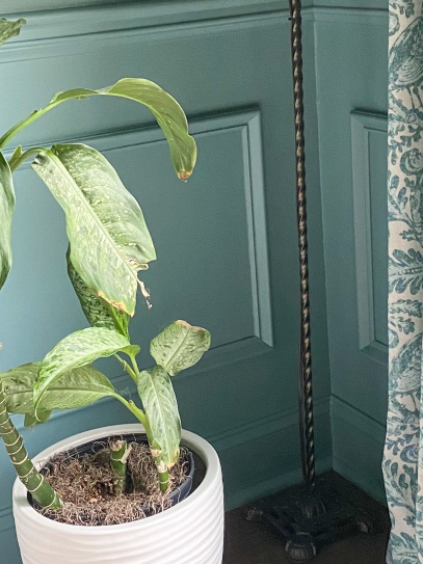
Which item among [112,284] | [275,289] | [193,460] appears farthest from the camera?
[275,289]

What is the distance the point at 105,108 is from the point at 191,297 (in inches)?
16.2

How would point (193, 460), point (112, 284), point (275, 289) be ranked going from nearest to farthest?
point (112, 284) → point (193, 460) → point (275, 289)

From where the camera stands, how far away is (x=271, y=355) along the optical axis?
218cm

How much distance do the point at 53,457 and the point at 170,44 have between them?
0.75 meters

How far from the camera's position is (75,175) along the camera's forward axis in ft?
4.63

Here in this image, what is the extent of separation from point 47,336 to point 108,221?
0.59 metres

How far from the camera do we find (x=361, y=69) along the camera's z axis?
196 centimetres

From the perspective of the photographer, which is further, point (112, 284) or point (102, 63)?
point (102, 63)

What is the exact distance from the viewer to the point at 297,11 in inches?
68.5

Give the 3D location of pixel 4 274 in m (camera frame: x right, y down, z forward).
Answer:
(-0.24, -0.01, 1.24)

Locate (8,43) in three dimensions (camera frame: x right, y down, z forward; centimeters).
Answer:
(-34, -40, 175)

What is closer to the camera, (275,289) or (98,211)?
(98,211)

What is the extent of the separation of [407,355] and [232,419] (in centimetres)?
54

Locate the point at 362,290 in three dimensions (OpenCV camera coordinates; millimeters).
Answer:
(297, 15, 2098)

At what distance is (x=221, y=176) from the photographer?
2017mm

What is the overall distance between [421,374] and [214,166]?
1.90ft

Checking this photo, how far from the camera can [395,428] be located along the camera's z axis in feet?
5.88

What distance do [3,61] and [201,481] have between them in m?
0.76

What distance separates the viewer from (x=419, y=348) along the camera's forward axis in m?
1.71

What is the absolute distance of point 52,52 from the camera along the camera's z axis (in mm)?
1788

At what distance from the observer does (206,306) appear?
207 cm
